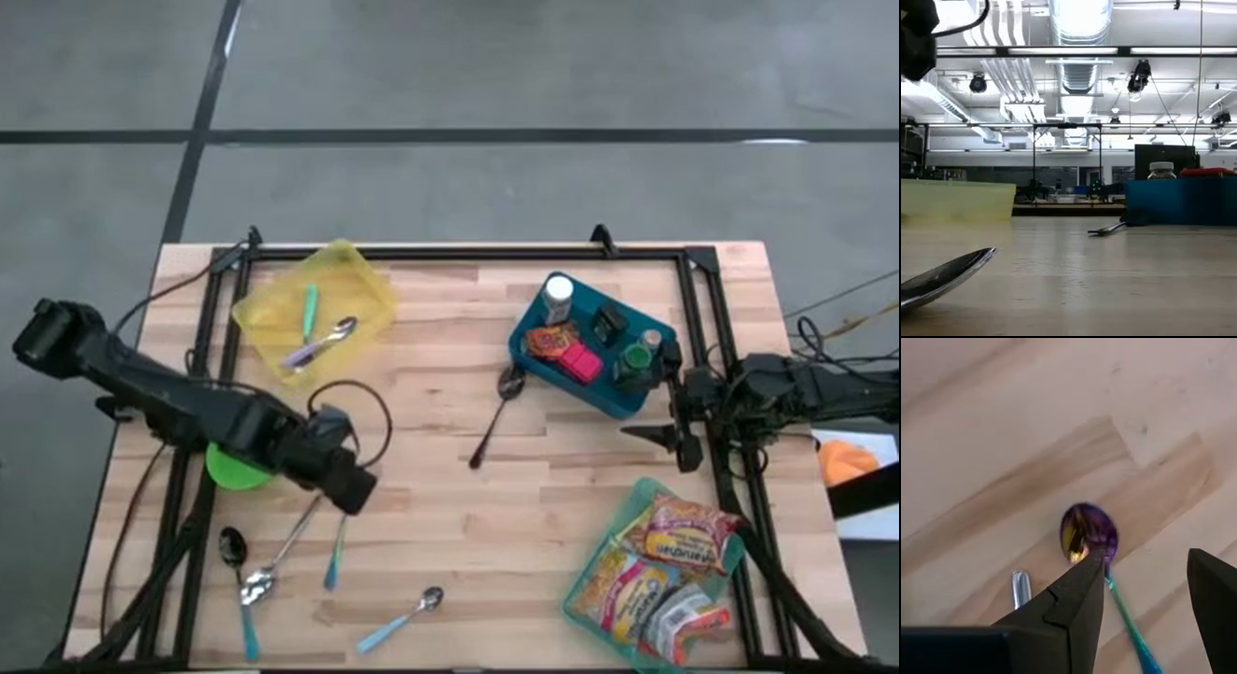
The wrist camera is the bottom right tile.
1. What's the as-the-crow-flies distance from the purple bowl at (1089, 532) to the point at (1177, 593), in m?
~0.084 m.
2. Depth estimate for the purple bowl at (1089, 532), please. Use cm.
~17.3 cm.
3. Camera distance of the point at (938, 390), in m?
~0.165 m.
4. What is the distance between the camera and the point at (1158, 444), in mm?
~184 mm.
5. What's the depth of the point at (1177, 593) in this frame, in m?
~0.202 m.
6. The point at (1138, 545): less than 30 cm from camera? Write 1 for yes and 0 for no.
1
